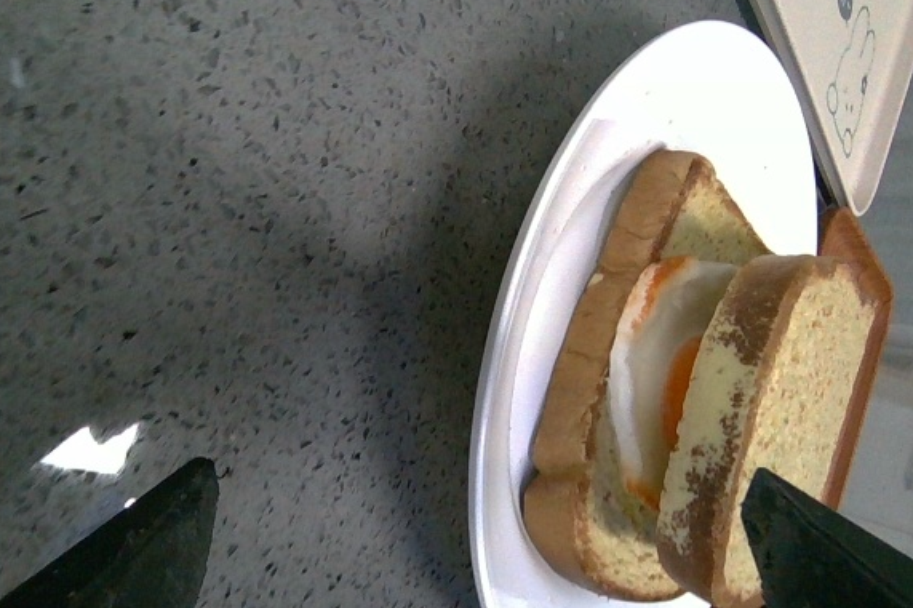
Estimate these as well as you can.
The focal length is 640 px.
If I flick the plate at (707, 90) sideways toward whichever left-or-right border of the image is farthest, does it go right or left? left
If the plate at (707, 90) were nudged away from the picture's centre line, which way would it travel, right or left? right
